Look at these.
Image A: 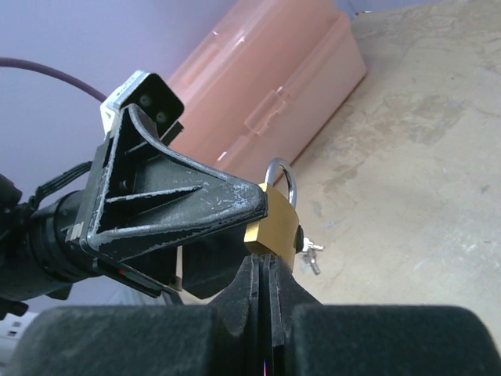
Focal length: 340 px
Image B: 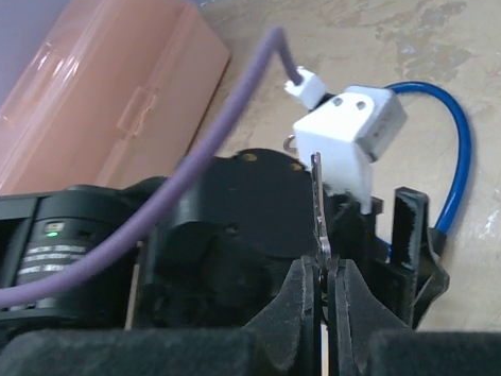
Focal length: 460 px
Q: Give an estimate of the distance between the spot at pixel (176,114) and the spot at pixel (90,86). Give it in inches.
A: Close to 5.2 inches.
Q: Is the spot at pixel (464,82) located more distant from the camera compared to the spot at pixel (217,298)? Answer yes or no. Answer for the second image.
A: yes
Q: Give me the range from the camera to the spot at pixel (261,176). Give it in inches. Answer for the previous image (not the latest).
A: It's roughly 22.6 inches from the lens.
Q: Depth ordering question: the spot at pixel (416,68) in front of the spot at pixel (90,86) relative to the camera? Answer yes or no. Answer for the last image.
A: yes
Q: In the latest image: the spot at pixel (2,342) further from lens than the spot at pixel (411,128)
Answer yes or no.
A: no
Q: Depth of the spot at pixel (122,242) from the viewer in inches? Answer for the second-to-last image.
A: I'd say 6.2 inches.
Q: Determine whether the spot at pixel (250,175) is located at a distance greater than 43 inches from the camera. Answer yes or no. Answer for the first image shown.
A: no
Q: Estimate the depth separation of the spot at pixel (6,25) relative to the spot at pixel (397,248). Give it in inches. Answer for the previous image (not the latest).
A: Roughly 6.6 inches.
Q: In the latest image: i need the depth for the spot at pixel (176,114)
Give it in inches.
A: Depth: 29.3 inches.
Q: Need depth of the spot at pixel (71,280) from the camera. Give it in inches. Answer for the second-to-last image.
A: 9.0 inches.
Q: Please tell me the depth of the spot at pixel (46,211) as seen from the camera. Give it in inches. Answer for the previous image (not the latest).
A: Roughly 8.6 inches.
